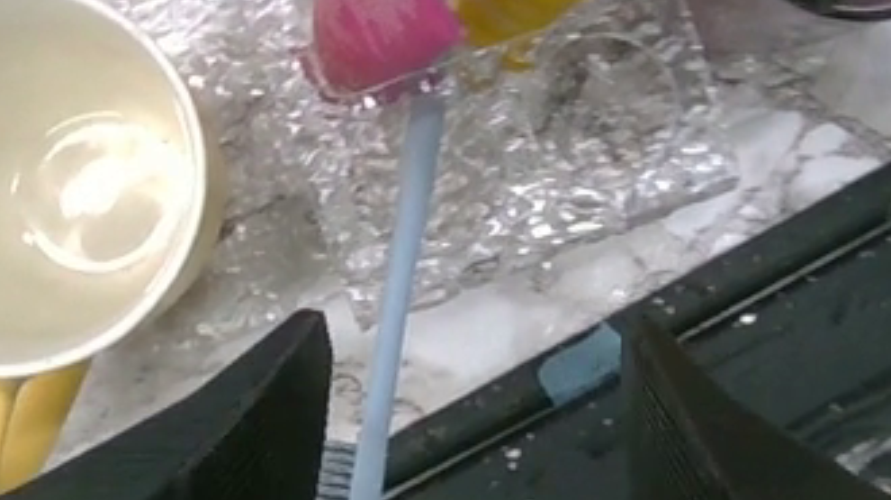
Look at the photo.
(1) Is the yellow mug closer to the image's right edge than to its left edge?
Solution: no
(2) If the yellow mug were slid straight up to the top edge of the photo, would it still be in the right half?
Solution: no
